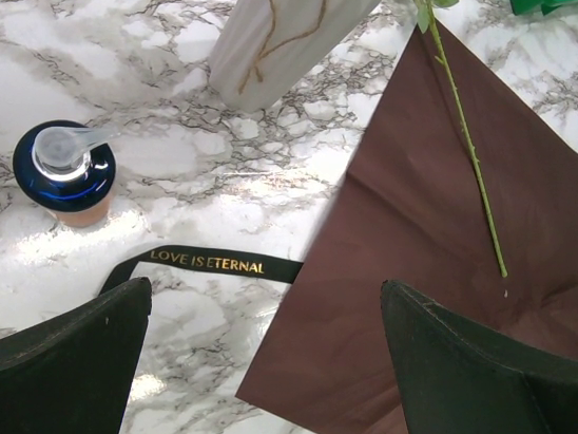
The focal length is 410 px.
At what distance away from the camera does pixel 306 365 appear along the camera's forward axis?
44.0 cm

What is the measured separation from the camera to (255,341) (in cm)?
42.0

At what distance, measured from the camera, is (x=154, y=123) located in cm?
39.9

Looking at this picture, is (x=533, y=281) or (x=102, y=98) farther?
(x=533, y=281)

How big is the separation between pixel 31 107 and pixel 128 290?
311mm

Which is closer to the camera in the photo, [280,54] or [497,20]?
[280,54]

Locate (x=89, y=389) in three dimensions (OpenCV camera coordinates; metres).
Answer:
(-0.050, 0.043, 0.100)

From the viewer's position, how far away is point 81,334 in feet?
0.32

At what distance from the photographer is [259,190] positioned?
1.433 ft

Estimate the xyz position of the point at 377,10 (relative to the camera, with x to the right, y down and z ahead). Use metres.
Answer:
(0.109, -0.256, 0.524)

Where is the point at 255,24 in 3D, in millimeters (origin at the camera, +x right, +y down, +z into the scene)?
(-24, -138, 302)

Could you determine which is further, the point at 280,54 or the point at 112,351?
the point at 280,54

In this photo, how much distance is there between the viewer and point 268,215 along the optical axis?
1.437 ft

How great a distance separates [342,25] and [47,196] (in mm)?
214

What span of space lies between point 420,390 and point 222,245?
0.32 metres

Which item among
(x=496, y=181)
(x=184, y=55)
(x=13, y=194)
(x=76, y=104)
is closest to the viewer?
(x=13, y=194)

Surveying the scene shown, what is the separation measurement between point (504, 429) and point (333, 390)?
1.358ft

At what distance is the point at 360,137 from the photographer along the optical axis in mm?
495

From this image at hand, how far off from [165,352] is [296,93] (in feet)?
1.00

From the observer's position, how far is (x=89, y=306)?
11.2cm

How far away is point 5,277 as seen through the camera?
33.6 cm

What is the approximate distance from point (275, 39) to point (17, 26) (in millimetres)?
237

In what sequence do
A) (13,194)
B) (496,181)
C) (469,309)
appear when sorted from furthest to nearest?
(496,181)
(469,309)
(13,194)
